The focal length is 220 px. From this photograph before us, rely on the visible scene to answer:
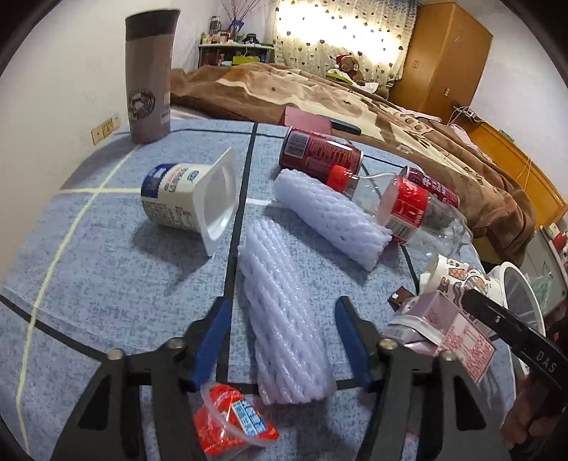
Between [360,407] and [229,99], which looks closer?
[360,407]

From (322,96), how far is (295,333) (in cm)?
91.4

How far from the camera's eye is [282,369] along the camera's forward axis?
0.300ft

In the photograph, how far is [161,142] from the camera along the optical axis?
0.24m

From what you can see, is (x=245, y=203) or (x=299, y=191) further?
(x=245, y=203)

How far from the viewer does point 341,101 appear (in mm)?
745

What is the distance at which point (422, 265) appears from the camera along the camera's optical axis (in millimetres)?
186

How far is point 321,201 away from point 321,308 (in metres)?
0.08

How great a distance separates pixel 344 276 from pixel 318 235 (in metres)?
0.04

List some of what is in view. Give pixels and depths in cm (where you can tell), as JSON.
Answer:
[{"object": "red snack wrapper", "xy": [227, 422], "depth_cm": 7.1}, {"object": "yoghurt pot", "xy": [184, 202], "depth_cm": 12.6}, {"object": "white foam net sleeve", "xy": [284, 330]}, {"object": "grey tumbler", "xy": [149, 71]}]

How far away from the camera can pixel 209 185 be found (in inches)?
5.08

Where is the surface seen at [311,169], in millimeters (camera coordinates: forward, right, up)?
(216, 31, 78)

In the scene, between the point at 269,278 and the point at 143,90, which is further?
the point at 143,90

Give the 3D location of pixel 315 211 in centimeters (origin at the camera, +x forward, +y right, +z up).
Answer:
(17.0, 2.7, 2.6)

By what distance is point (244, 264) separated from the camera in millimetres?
135

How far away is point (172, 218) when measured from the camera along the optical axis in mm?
137

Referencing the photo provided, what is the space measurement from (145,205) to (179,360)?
117 millimetres

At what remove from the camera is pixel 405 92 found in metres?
1.59
